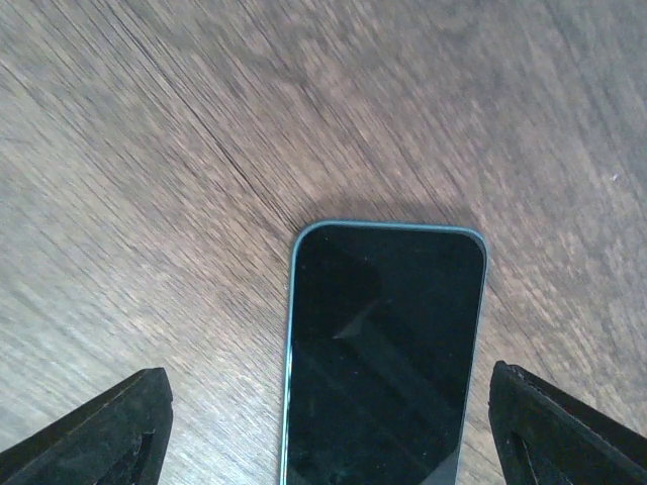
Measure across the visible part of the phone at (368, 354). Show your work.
Physical size: about 7.0 cm
Edge pixels: (287, 351), (471, 360)
Size in the image = sqrt((471 - 287)^2 + (360 - 351)^2) = 184 px
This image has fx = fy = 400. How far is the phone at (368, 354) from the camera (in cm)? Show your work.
Distance from the camera = focal length * physical size / size in the image = 400 * 7.0 / 184 = 15.2 cm
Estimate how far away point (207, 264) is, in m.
0.132
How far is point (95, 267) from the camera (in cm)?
12.6
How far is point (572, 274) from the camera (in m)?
0.160
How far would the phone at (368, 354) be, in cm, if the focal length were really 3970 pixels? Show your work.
Distance from the camera = focal length * physical size / size in the image = 3970 * 7.0 / 184 = 151.0 cm
